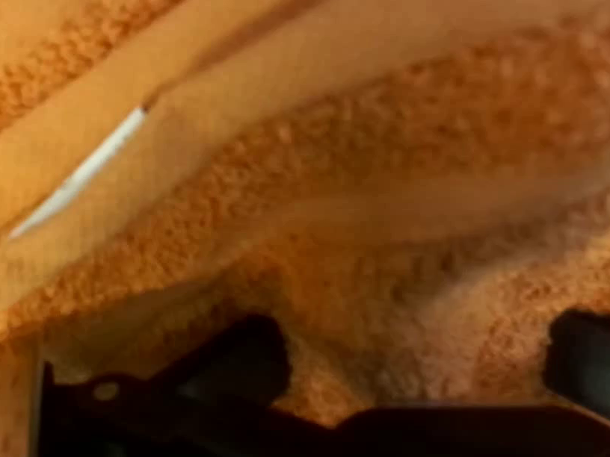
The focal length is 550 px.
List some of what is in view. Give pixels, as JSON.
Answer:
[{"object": "white tag", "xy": [78, 177]}, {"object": "towel", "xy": [426, 124]}]

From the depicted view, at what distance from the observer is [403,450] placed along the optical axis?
0.249ft

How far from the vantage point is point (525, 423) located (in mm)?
93

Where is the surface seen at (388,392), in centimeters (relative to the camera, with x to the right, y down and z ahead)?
(1.9, 3.8, 12.7)

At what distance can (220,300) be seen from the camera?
5.09 inches

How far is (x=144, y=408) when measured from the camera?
9.7 cm

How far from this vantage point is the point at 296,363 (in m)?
0.131

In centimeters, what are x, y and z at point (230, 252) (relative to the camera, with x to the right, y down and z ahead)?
(-1.7, 0.5, 12.2)

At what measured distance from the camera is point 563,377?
0.123 meters

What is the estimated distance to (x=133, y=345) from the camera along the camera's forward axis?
0.432ft

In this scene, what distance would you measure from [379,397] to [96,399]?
6.4cm

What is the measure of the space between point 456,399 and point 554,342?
2.5cm

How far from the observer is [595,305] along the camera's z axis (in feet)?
0.380
